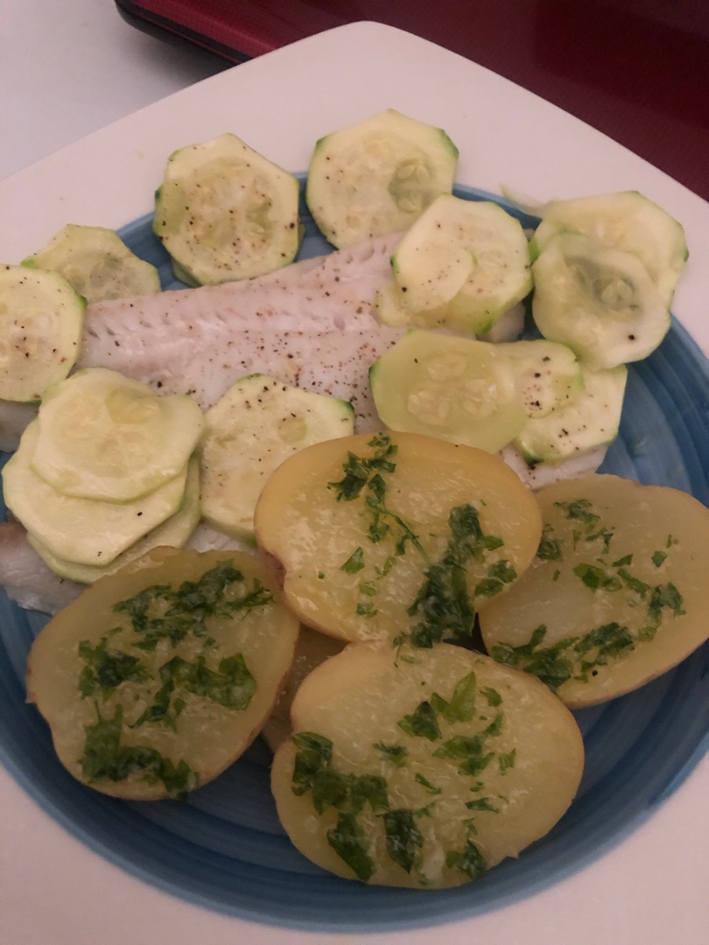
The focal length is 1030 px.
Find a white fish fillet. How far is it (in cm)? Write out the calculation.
Position in the image: (256, 331)
Edges: (82, 351), (400, 331)
Size in pixels = √((400 - 82)² + (351 - 331)²) = 319 px
Actual size ≈ 9.7 cm
Distance from the camera = focal length × actual size / size in pixels = 1030 × 9.7 / 319 = 31.3 cm
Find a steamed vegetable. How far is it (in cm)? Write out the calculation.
Position in the image: (259, 442)
Edges: (202, 514), (308, 391)
Size in pixels = √((308 - 202)² + (514 - 391)²) = 162 px
Actual size ≈ 4.6 cm
Distance from the camera = focal length × actual size / size in pixels = 1030 × 4.6 / 162 = 29.2 cm
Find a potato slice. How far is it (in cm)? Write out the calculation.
Position in the image: (422, 765)
Edges: (271, 779), (580, 751)
Size in pixels = √((580 - 271)² + (779 - 751)²) = 310 px
Actual size ≈ 7.4 cm
Distance from the camera = focal length × actual size / size in pixels = 1030 × 7.4 / 310 = 24.6 cm
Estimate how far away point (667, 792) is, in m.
0.261
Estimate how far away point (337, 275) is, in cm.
32.3
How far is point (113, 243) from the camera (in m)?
0.323
